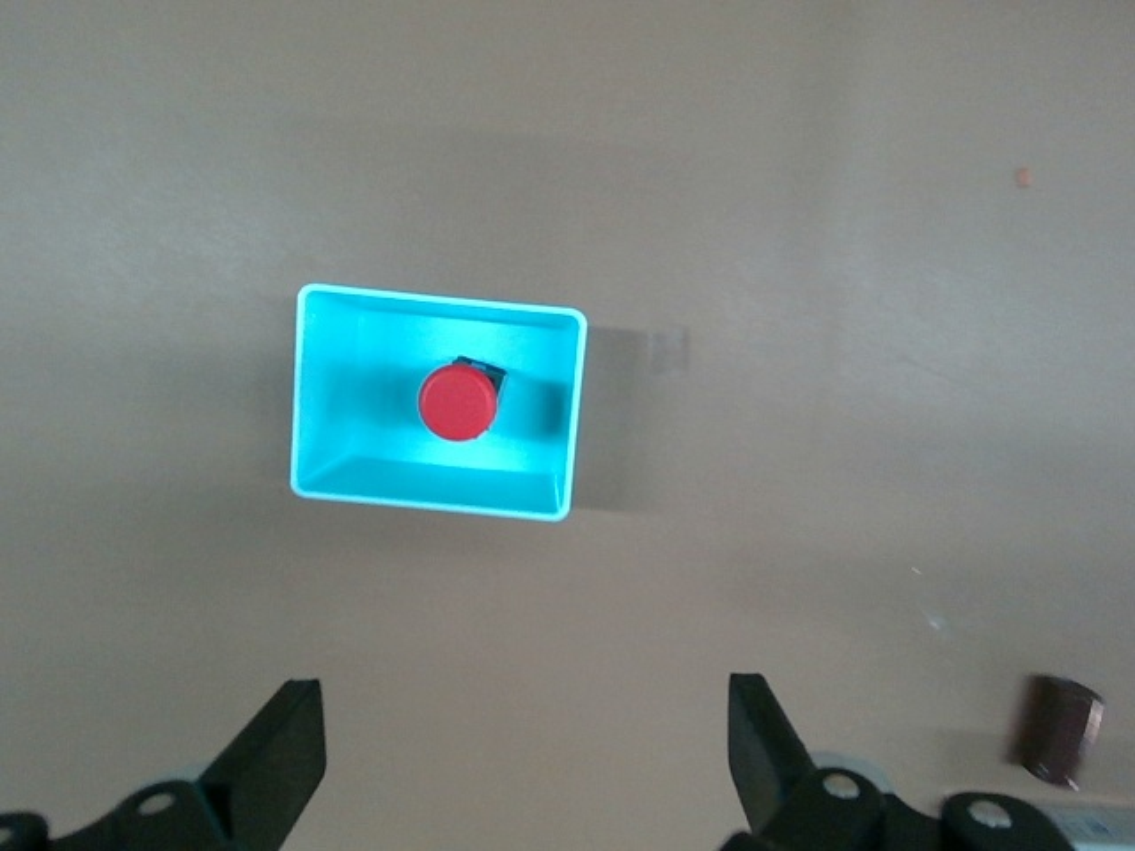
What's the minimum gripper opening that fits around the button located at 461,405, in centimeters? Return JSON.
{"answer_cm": 3.8}
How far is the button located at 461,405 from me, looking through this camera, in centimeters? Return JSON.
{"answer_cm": 33.5}
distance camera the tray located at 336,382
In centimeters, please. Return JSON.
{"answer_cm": 38.2}
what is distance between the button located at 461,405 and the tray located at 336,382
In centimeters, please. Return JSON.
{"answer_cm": 9.2}
